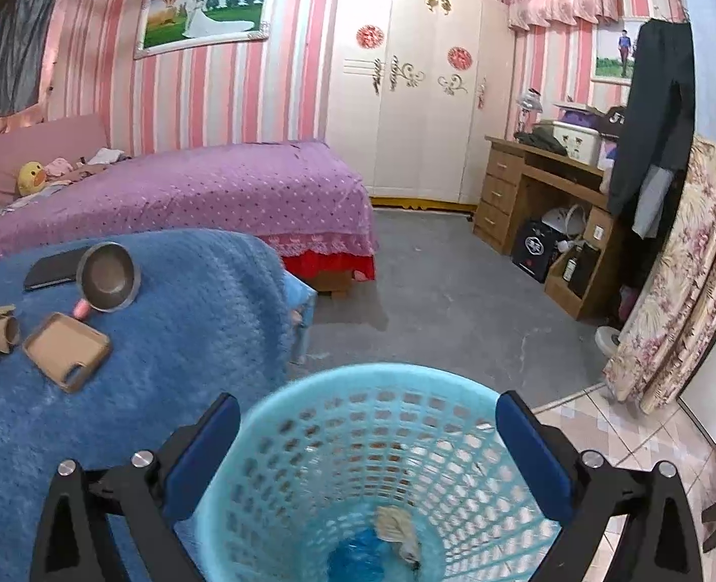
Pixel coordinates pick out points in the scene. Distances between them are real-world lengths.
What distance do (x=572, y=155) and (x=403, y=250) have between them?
125.3 centimetres

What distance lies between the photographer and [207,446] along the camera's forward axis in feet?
0.25

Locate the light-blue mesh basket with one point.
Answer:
(355,451)

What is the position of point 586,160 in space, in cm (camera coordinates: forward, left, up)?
(136.0, -133.2, 78.4)

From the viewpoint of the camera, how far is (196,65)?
6.589 feet

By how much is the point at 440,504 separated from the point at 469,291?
49.16 inches

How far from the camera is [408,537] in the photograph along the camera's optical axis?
0.29 m

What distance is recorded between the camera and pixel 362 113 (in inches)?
81.88

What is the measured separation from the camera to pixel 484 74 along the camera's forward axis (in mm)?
2026

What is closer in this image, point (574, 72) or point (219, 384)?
point (219, 384)

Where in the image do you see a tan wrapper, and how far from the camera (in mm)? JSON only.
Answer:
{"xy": [398, 527], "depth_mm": 295}

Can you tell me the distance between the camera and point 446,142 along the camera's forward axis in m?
2.31

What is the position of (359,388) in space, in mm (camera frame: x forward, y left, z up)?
(255, -1, -82)

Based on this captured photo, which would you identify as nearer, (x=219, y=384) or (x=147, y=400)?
(x=147, y=400)

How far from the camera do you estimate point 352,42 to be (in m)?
1.77

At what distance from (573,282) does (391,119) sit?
173.2 centimetres

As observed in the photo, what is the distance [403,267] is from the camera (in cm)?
159.0

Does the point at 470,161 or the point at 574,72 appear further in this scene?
the point at 470,161

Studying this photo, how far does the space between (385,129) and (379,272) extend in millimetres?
1345
